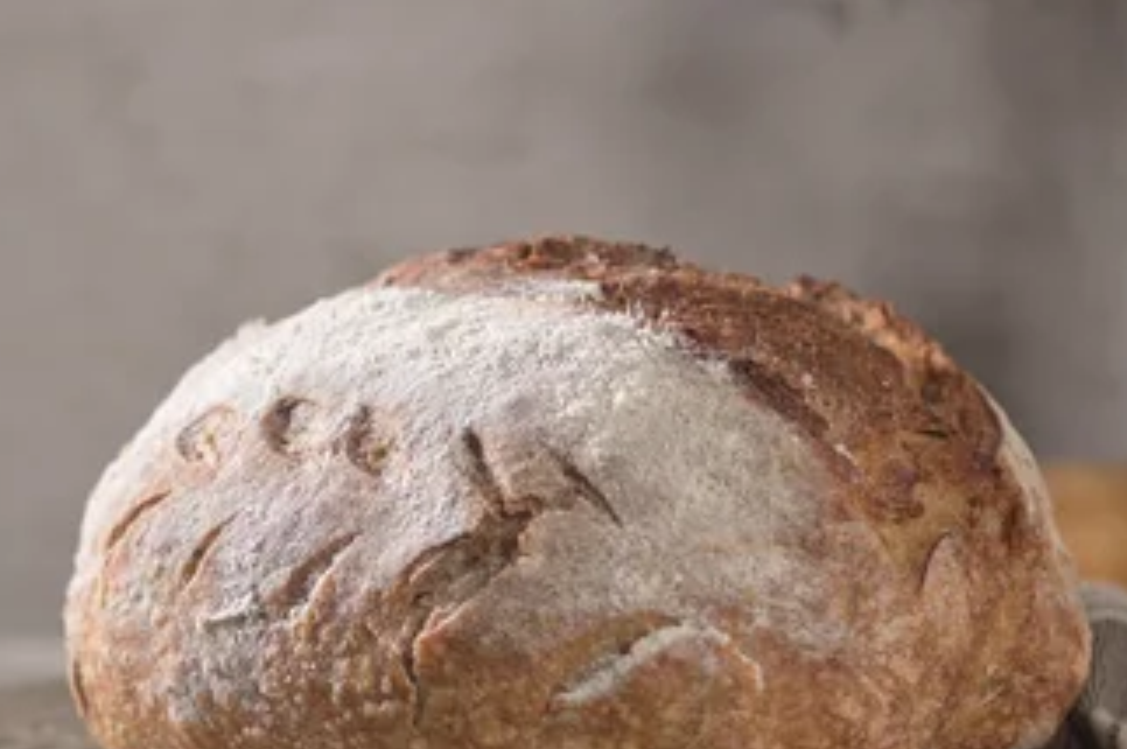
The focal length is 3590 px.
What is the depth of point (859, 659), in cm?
74.8
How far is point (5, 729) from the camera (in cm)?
93.0
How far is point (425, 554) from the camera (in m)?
0.748
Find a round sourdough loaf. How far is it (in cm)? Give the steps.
Pixel: (572, 554)
Edges: (75, 568), (1062, 547)
Size in pixels = √((1062 - 75)² + (568 - 547)²) = 987 px
Actual size ≈ 21.0 cm
Distance from the camera = focal length · actual size / size in pixels = 3590 · 21.0 / 987 = 76.4 cm
